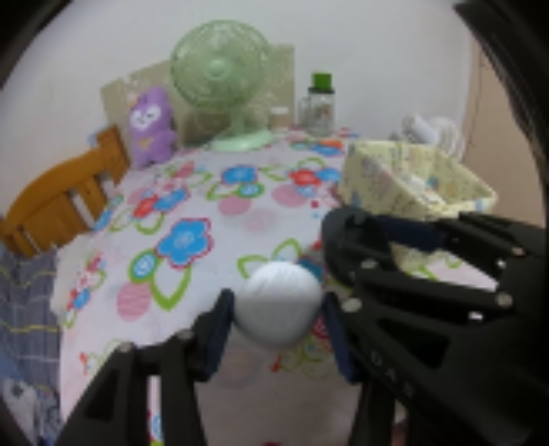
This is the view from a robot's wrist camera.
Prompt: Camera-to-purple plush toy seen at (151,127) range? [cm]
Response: 41.3 cm

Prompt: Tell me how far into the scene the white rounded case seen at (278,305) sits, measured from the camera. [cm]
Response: 10.2 cm

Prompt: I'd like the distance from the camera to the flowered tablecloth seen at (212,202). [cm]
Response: 32.6 cm

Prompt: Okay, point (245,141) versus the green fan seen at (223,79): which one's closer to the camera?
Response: the green fan seen at (223,79)

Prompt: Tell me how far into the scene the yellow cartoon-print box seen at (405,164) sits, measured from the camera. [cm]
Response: 27.6 cm

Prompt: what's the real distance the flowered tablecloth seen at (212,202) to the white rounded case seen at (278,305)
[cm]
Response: 26.3 cm

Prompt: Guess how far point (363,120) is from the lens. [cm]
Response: 67.0 cm

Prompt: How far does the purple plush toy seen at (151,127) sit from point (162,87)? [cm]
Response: 13.6 cm

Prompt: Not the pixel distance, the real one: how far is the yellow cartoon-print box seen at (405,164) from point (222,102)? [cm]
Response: 37.1 cm

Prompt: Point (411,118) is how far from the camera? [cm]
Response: 56.3 cm

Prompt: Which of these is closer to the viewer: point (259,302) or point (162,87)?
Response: point (259,302)

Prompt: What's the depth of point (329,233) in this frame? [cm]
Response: 13.7 cm

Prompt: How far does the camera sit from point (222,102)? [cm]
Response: 36.5 cm

